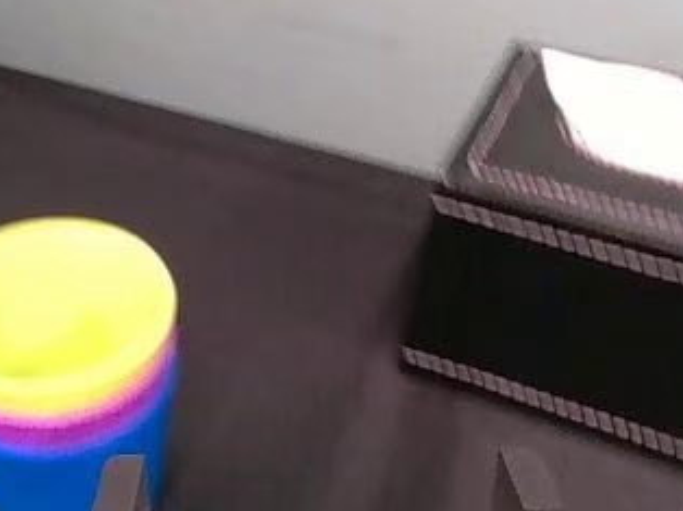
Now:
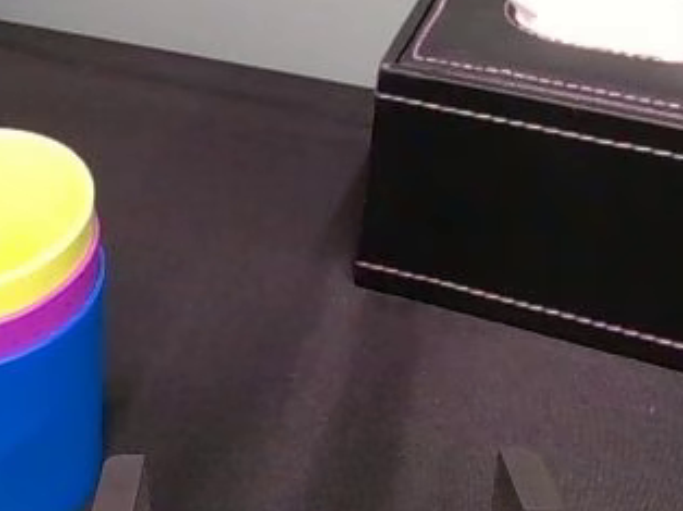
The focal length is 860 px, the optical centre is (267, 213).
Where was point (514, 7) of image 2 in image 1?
[567, 126]
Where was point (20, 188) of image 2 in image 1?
[101, 280]
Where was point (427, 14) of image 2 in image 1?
[483, 122]
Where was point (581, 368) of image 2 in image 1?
[616, 475]
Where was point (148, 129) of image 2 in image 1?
[210, 203]
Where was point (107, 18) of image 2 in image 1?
[170, 76]
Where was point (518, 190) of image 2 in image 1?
[563, 301]
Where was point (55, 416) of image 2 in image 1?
hidden
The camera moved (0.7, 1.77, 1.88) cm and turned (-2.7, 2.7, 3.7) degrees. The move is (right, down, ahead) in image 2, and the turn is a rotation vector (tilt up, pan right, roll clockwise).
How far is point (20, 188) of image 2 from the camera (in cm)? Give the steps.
Same point in image 1: (101, 280)
Lens distortion: small
With the camera's turn undone = (101, 280) rotated by (2.7, -2.7, -3.7) degrees = (63, 252)
Disparity in y = 252 − 188 = 64 px
Pixels from centre = 252 − 213 = 39 px
Depth = (focal length × move down − pixels from centre × move ahead) ÷ disparity = (860 × 1.77 − 39 × 1.88) ÷ 64 = (1522.2 − 73.32) ÷ 64 = 1448.88 ÷ 64 = 22.6 cm
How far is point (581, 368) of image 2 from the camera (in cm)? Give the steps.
Same point in image 1: (616, 475)
Lens distortion: small
With the camera's turn undone = (616, 475) rotated by (2.7, -2.7, -3.7) degrees = (580, 406)
Disparity in y = 406 − 368 = 38 px
Pixels from centre = 406 − 213 = 193 px
Depth = (focal length × move down − pixels from centre × move ahead) ÷ disparity = (860 × 1.77 − 193 × 1.88) ÷ 38 = (1522.2 − 362.84) ÷ 38 = 1159.36 ÷ 38 = 30.5 cm
